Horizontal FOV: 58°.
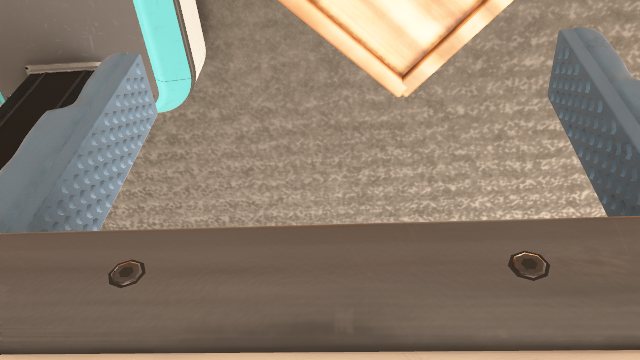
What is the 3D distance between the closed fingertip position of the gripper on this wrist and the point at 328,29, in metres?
0.352

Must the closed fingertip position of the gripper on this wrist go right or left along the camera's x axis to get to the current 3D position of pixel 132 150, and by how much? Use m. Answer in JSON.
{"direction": "left", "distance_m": 0.056}

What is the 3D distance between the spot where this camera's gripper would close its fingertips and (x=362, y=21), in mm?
358

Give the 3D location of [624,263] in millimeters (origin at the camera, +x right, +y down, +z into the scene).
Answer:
(36, 10, 70)

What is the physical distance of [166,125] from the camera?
5.251ft

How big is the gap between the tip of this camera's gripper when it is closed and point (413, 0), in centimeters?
35.6

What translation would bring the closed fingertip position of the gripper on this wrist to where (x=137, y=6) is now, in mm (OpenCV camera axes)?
(-354, -301, 948)

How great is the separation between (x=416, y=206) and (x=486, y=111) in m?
0.366

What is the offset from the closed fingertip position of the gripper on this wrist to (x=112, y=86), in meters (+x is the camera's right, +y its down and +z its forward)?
(-0.058, 0.006, -0.016)

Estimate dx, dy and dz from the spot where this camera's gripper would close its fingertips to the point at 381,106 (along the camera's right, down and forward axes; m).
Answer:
(0.155, -0.164, 1.373)

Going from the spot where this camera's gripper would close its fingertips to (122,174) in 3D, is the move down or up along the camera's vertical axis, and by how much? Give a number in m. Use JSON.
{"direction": "down", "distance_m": 0.028}

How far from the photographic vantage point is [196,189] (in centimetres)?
173.8

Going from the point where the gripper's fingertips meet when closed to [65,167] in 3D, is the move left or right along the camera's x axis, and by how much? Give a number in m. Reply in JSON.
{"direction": "left", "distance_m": 0.059}

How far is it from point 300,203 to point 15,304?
5.521 feet

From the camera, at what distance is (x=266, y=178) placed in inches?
66.95

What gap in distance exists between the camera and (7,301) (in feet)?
0.240

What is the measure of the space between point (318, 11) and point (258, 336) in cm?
45.3

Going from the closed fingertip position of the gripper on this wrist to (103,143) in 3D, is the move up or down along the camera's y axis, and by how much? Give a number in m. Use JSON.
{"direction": "down", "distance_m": 0.021}

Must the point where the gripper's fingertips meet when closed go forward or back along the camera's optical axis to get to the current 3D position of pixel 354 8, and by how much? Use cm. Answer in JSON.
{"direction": "forward", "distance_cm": 33.4}

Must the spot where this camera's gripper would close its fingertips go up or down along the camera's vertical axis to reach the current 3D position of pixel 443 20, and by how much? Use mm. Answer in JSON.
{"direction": "up", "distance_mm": 107}
